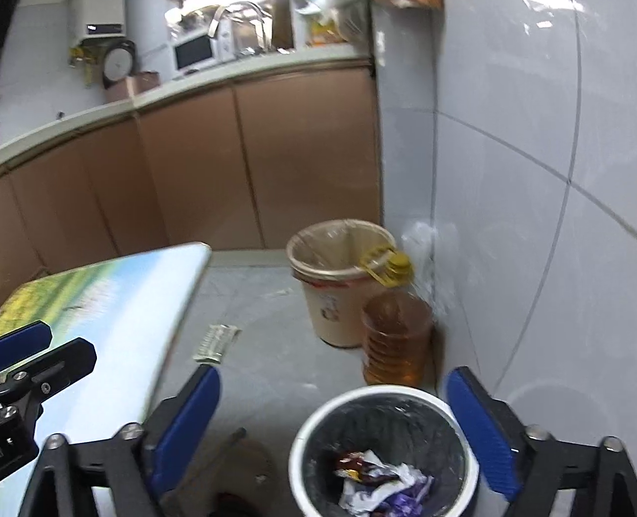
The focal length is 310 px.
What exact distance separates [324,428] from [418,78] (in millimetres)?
774

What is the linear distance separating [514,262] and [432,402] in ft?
0.763

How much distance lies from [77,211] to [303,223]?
81.4 cm

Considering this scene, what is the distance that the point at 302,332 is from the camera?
3.004 feet

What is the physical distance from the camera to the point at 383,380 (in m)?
0.659

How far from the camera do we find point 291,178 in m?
1.031

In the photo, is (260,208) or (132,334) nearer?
(132,334)

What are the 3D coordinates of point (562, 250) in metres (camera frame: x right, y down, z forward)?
(0.193, -0.011, 0.187)

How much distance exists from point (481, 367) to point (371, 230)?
0.534m

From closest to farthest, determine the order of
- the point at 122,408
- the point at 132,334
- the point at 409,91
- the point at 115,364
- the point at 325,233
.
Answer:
the point at 122,408 < the point at 115,364 < the point at 132,334 < the point at 409,91 < the point at 325,233

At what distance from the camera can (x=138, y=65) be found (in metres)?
1.318

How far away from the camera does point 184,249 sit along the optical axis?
45.2 cm

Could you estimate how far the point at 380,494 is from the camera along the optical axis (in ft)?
1.192

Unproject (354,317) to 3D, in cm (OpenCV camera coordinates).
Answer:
(8.9, 14.8, 75.0)

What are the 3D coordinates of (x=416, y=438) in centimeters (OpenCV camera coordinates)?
(15.8, 29.2, 41.8)

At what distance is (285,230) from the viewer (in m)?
1.147

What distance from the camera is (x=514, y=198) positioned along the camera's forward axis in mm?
281

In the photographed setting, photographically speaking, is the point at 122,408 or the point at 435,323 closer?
the point at 122,408

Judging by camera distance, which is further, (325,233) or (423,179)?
(325,233)

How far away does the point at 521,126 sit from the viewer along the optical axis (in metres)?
0.242

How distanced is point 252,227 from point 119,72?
50.69 inches

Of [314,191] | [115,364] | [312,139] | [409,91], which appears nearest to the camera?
[115,364]

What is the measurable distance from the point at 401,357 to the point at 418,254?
30.9 cm
